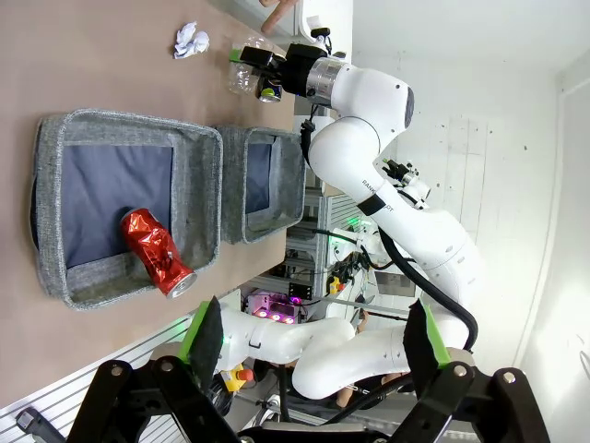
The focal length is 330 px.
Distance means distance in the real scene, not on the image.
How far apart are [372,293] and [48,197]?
2.88 meters

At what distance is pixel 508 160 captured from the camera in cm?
303.8

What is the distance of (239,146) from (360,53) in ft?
11.78

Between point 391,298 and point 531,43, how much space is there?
9.409ft

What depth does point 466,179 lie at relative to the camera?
3278mm

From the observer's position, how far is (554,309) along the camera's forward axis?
8.309 feet

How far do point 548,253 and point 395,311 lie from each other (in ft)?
6.07

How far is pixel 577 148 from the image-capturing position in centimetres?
233.9

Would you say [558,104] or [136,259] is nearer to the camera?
[136,259]

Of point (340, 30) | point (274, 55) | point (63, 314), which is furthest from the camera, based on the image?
point (340, 30)

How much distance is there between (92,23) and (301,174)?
23.79 inches

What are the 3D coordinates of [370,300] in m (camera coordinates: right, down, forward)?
(0.639, 0.674, 2.913)

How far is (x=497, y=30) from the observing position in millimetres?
2294

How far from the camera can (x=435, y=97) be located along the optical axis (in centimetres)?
327.0

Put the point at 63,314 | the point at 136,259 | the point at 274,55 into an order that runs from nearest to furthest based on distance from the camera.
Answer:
the point at 63,314
the point at 136,259
the point at 274,55

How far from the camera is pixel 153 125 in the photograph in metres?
0.44

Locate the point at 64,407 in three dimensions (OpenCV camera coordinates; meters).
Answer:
(-0.454, 0.353, 0.463)

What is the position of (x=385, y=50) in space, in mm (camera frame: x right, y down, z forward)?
(984, -1983, 3354)

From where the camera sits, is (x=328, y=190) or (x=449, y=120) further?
(x=449, y=120)

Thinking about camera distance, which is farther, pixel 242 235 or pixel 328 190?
pixel 328 190

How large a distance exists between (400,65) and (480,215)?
1882mm

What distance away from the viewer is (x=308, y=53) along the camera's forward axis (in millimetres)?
537

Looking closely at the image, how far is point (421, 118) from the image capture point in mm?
3378
